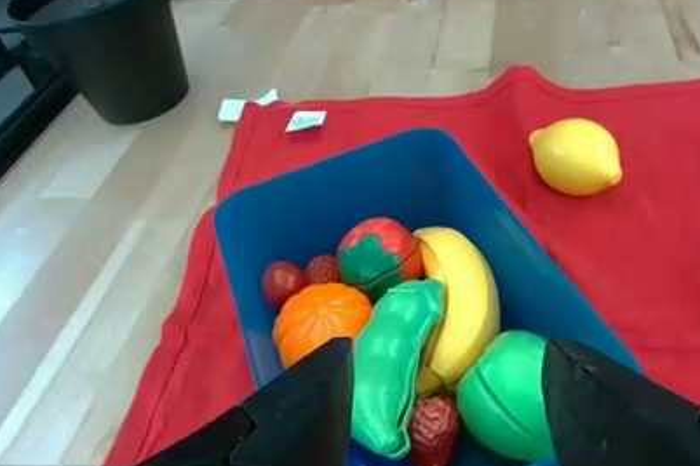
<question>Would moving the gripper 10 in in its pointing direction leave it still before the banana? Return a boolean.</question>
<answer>false</answer>
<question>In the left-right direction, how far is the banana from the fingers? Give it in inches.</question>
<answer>right: 0.9 in</answer>
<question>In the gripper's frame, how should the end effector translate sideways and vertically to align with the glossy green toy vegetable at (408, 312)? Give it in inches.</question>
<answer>left: 0.1 in / down: 1.8 in</answer>
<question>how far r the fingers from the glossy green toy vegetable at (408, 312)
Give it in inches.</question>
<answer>5.2 in</answer>
